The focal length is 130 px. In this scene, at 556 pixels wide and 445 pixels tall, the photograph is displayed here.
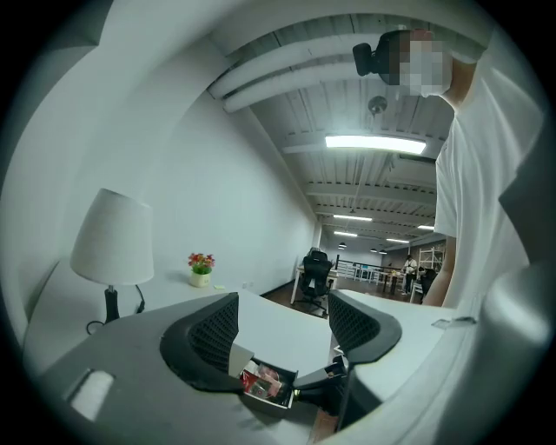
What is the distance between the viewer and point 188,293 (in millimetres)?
529

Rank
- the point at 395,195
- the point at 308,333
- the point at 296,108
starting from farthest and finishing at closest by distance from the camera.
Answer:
the point at 395,195
the point at 296,108
the point at 308,333

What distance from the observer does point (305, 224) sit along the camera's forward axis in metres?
3.95

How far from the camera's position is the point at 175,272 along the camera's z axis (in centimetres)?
69.2

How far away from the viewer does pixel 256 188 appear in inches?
70.97

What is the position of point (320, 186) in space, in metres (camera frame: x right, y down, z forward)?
(1.073, -0.988, 3.381)

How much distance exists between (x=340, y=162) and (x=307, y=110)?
1.26m

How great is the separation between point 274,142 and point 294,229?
6.547 ft

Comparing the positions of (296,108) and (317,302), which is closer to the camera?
(296,108)

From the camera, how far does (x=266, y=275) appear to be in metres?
2.33

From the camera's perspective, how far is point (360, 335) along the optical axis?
0.06 meters

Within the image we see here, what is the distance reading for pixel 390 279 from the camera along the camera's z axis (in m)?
3.85

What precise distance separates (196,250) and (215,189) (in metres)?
0.63

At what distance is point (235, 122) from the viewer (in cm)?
126.9

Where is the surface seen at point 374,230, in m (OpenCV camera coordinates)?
(3.492, 0.285, 4.235)

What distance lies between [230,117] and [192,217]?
3.843 ft

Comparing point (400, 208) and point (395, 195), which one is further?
point (400, 208)

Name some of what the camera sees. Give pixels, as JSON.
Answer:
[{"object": "small packets", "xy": [261, 381]}]
